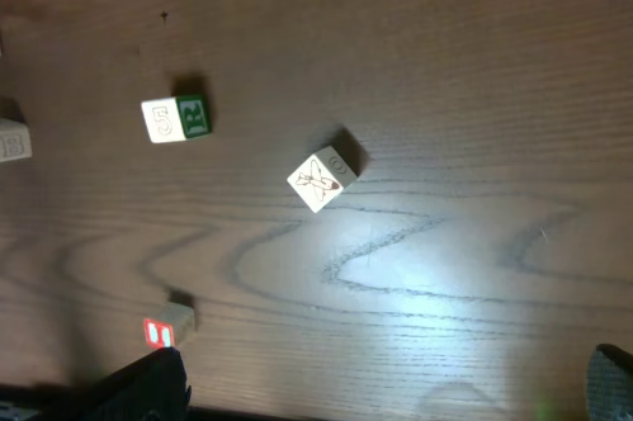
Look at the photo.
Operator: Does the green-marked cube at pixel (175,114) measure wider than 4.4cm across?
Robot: No
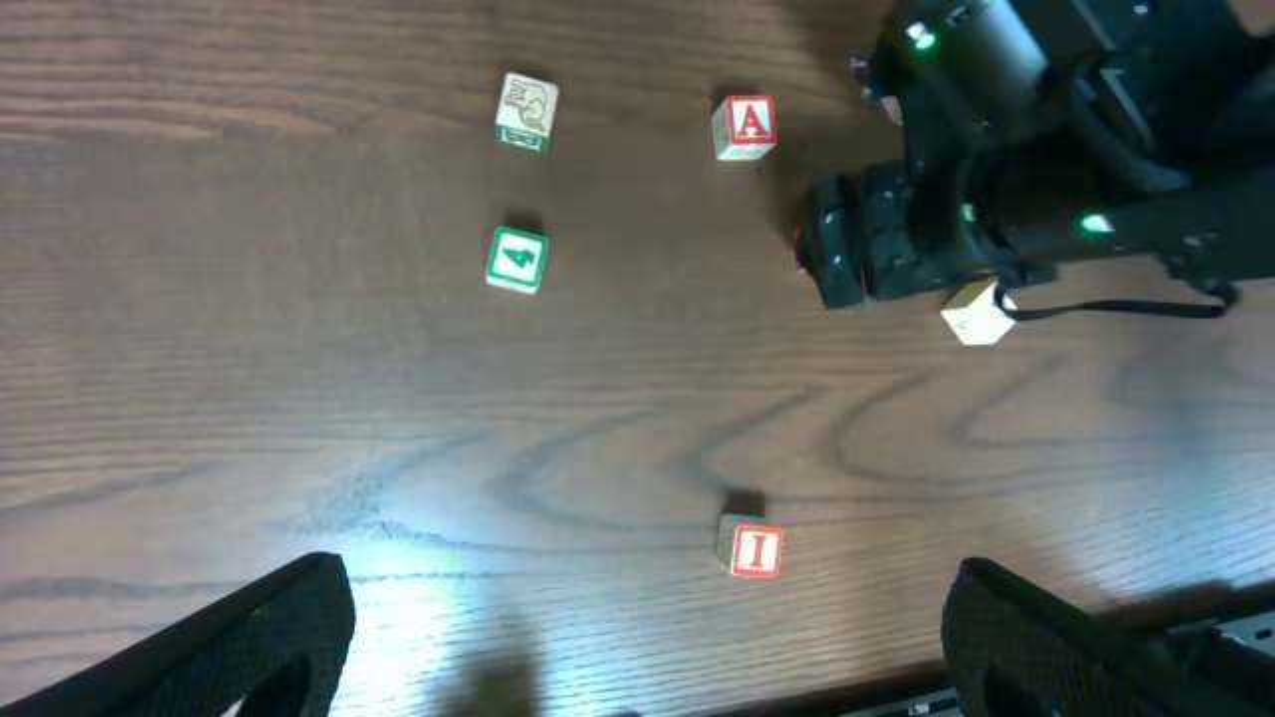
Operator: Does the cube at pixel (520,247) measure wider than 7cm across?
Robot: No
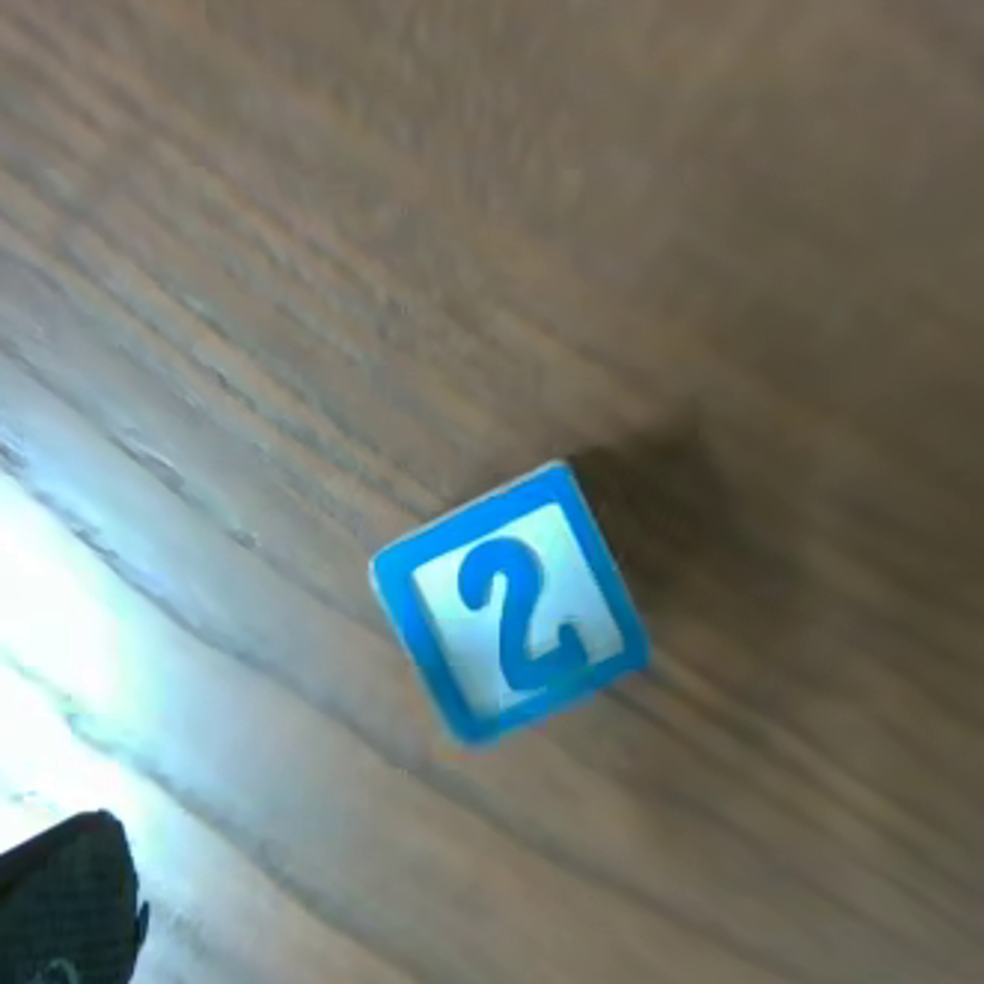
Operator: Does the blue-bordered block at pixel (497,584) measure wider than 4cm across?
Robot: No
